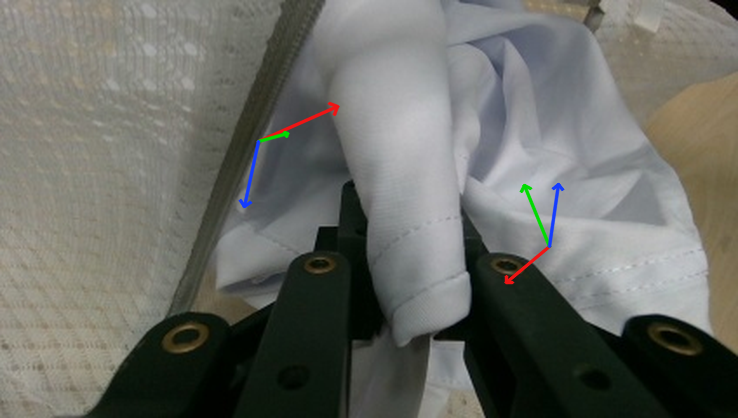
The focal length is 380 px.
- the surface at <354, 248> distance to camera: 8.1 cm
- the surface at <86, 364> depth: 12.6 cm
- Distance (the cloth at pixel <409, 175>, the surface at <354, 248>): 2.0 cm
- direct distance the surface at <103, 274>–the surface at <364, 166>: 11.5 cm
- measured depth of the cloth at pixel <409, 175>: 7.5 cm
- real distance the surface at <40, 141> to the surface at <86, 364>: 8.8 cm
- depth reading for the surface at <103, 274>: 13.5 cm
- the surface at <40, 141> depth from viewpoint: 14.7 cm
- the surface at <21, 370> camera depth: 12.2 cm
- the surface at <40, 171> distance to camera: 14.3 cm
